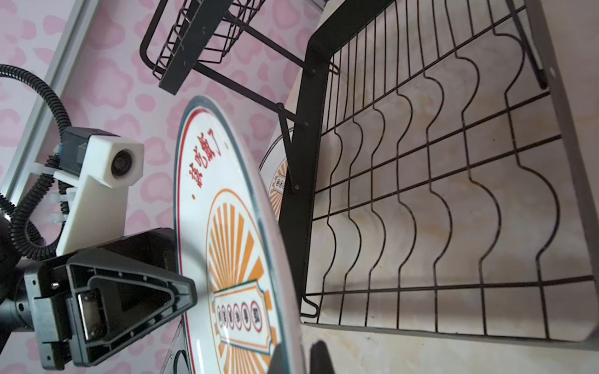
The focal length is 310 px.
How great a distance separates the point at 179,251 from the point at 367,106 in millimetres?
285

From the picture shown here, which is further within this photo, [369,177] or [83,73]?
[83,73]

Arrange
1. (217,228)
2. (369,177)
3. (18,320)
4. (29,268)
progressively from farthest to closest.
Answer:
(369,177)
(18,320)
(29,268)
(217,228)

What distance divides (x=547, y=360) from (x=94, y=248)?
0.304 m

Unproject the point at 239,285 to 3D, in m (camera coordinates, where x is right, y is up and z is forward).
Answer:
(-0.028, -0.044, 0.146)

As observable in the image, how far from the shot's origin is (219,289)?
0.172 metres

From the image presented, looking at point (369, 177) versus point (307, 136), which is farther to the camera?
point (307, 136)

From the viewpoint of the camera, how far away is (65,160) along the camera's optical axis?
8.61 inches

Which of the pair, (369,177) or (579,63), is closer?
(579,63)

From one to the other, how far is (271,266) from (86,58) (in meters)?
0.677

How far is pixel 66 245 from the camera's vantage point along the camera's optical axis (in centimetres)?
21.7

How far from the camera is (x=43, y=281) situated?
0.192 metres

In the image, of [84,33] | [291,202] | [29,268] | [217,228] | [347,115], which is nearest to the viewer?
[217,228]

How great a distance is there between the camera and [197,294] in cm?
20.3

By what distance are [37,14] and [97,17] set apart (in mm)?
90

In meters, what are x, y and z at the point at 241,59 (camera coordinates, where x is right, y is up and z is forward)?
(-0.132, 0.272, 0.701)

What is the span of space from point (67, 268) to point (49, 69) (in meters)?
0.499

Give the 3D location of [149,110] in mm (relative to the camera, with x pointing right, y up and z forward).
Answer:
(-313, 149, 640)

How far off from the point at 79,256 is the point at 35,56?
1.775 ft

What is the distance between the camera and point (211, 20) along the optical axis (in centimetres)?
23.7

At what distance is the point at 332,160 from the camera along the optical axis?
16.82 inches

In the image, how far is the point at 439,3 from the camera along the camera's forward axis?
1.211 ft

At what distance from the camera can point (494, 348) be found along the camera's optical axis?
0.744 feet
